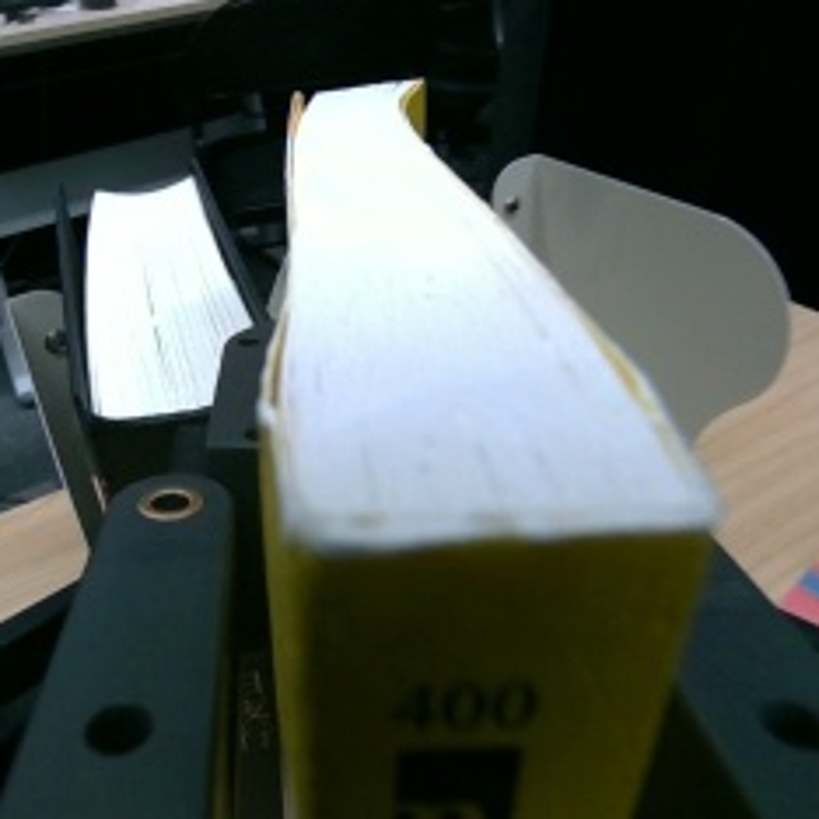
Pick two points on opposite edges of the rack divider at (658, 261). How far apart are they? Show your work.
True size ≈ 11.7 cm
Edges: (581, 169), (765, 389)
Apparent size = sqrt((765 - 581)^2 + (389 - 169)^2) = 287 px
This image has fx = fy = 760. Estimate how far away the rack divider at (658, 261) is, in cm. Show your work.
Distance from the camera = focal length * true size / apparent size = 760 * 11.7 / 287 = 31.0 cm
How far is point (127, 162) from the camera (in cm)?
188.6
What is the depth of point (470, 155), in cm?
203.8
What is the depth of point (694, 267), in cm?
29.0
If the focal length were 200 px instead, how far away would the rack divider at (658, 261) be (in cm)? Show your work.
Distance from the camera = focal length * true size / apparent size = 200 * 11.7 / 287 = 8.2 cm
